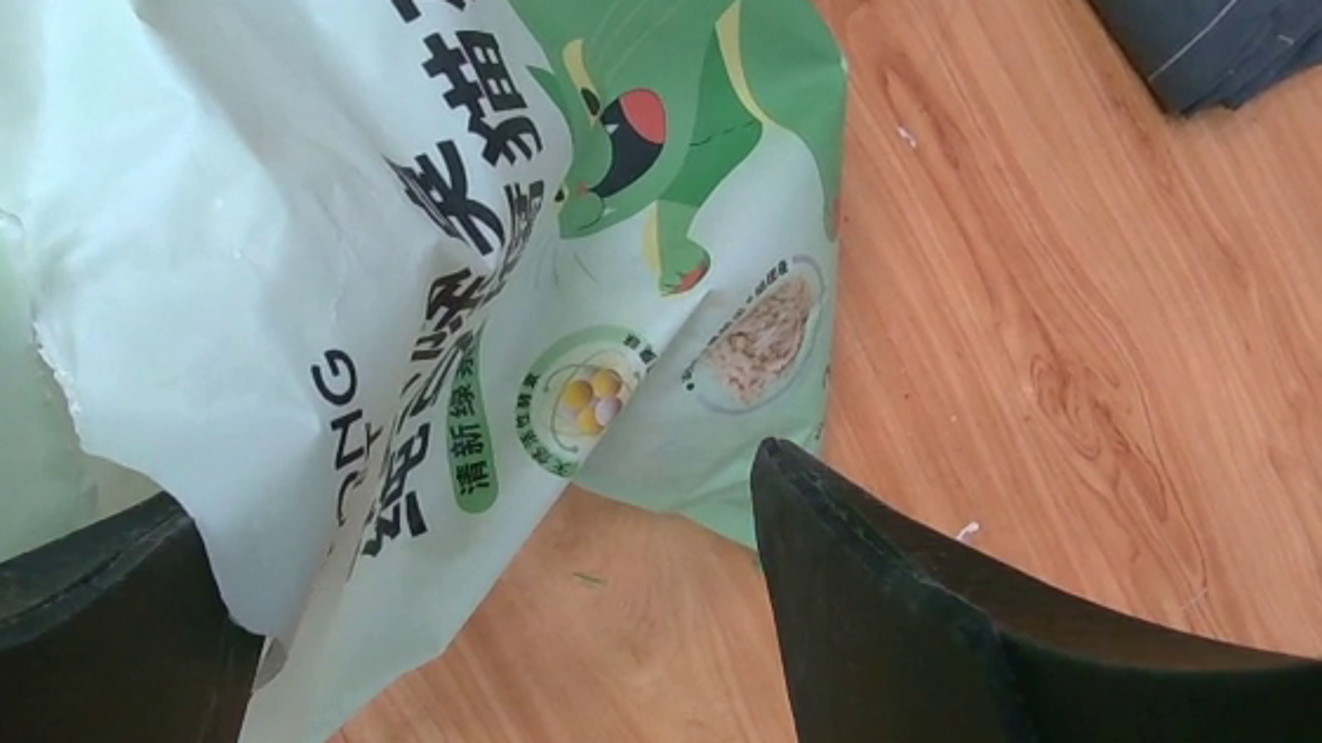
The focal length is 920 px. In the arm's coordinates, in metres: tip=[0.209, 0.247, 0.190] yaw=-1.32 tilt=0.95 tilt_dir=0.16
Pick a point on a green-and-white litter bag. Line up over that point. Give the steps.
Green-and-white litter bag: at (368, 139)
Going straight down, the gripper lands at: (499, 449)
Gap right in the image ≈ -0.026 m
Gap up in the image ≈ 0.053 m
Image right, in the arm's axes = (cos(yaw), sin(yaw)) = (cos(-1.32), sin(-1.32)) = (0.248, -0.969)
Image up, in the arm's axes = (-sin(yaw), cos(yaw)) = (0.969, 0.248)
Move = gap right × image right + gap up × image up = -0.026 × (0.248, -0.969) + 0.053 × (0.969, 0.248) = (0.045, 0.038) m
Target = tip + move = (0.209, 0.247) + (0.045, 0.038) = (0.254, 0.285) m
Distance to move = √(0.045² + 0.038²) = 0.059 m
Lined up before moving (within 0.02 m)? 0.059 ≥ 0.02, so no
